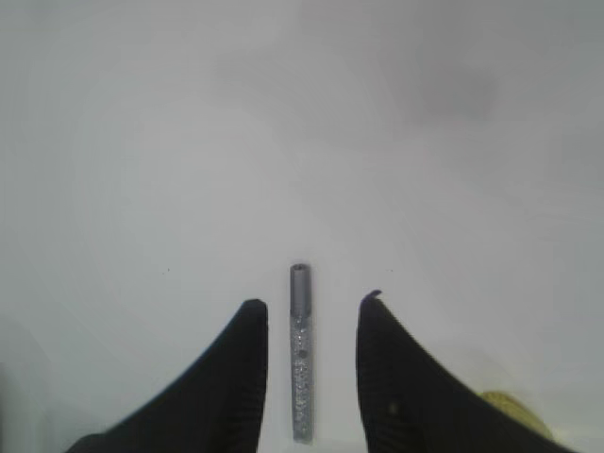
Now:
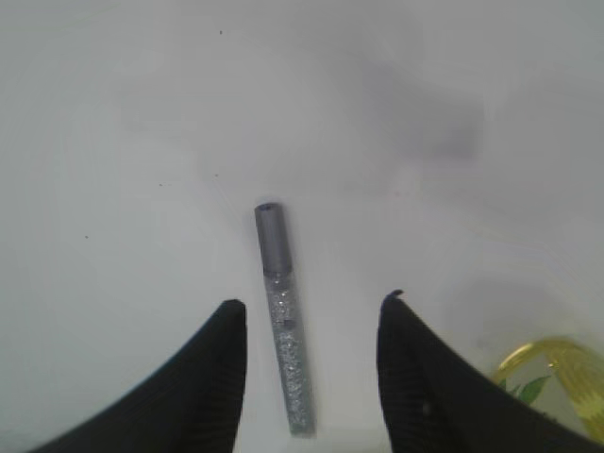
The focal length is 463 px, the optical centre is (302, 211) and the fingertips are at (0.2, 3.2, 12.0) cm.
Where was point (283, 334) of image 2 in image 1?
[298, 361]
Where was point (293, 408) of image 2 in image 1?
[297, 418]
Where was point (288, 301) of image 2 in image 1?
[305, 337]
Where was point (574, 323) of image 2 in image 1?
[510, 381]
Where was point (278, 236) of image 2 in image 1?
[304, 289]
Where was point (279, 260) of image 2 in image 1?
[303, 306]
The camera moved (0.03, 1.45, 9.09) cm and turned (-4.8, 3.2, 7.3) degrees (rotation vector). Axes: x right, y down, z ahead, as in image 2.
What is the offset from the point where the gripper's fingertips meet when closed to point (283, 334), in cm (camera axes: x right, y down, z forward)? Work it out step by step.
Same point in image 1: (298, 361)
Lens distortion: small
With the camera's turn undone = (298, 361) rotated by (4.8, -3.2, -7.3) degrees = (289, 320)
Shift in y = 320 − 334 = -14 px
Pixels from centre = 320 − 211 = 109 px
Depth = (focal length × move down − pixels from centre × move ahead) / shift = (463 × 1.45 − 109 × 9.09) / (-14) = (671.35 − 990.81) / (-14) = -319.46 / (-14) = 22.8 cm
Right of the camera = (x − centre x) × depth / focal length = (283 − 302) × 22.8 / 463 = -0.9 cm
Down from the camera = (y − centre y) × depth / focal length = (334 − 211) × 22.8 / 463 = 6.1 cm
From the fingertips = (right, down, depth) − fingertips = (-0.9, 6.1, 22.8) − (0.2, 3.2, 12.0) = (-1.1, 2.9, 10.8) cm
If I closed now, would that point be between the fingertips? no
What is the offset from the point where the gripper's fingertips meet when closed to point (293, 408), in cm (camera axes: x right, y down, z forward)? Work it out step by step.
Same point in image 1: (297, 418)
Lens distortion: small
With the camera's turn undone = (297, 418) rotated by (4.8, -3.2, -7.3) degrees = (295, 374)
Shift in y = 374 − 408 = -34 px
Pixels from centre = 374 − 211 = 163 px
Depth = (focal length × move down − pixels from centre × move ahead) / shift = (463 × 1.45 − 163 × 9.09) / (-34) = (671.35 − 1481.67) / (-34) = -810.32 / (-34) = 23.8 cm
Right of the camera = (x − centre x) × depth / focal length = (293 − 302) × 23.8 / 463 = -0.5 cm
Down from the camera = (y − centre y) × depth / focal length = (408 − 211) × 23.8 / 463 = 10.1 cm
From the fingertips = (right, down, depth) − fingertips = (-0.5, 10.1, 23.8) − (0.2, 3.2, 12.0) = (-0.7, 6.9, 11.8) cm
If I closed now, would that point be between the fingertips? no
